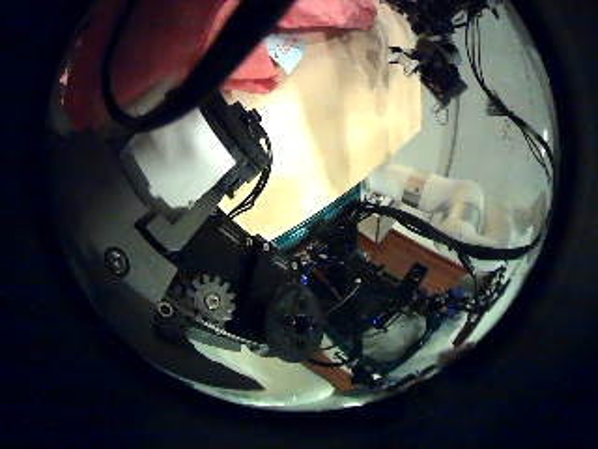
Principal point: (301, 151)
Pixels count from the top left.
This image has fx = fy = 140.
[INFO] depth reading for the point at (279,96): 0.165m.
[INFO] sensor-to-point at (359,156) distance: 0.277m.
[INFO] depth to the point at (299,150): 0.198m.
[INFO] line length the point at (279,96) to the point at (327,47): 0.115m.
